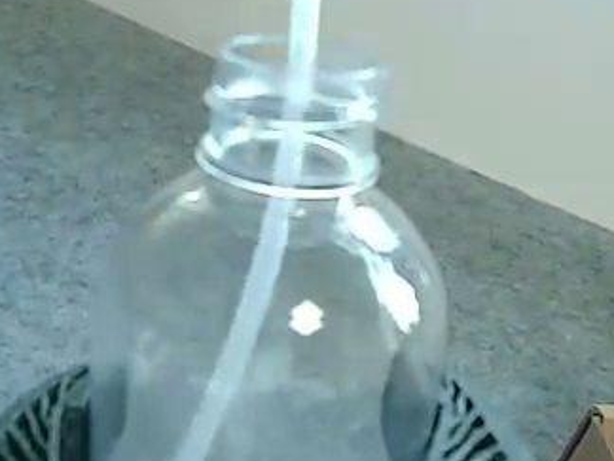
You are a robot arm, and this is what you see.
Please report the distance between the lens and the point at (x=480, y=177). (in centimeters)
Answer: Its depth is about 48.4 cm.
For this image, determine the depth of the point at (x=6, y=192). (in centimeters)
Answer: It's about 37.0 cm away.
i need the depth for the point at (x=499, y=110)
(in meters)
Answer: 0.474 m or so.
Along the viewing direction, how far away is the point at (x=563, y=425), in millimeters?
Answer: Its depth is about 327 mm.
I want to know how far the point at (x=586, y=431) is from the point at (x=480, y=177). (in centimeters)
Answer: It comes to 22.9 cm.
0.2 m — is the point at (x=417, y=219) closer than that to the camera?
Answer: Nope.
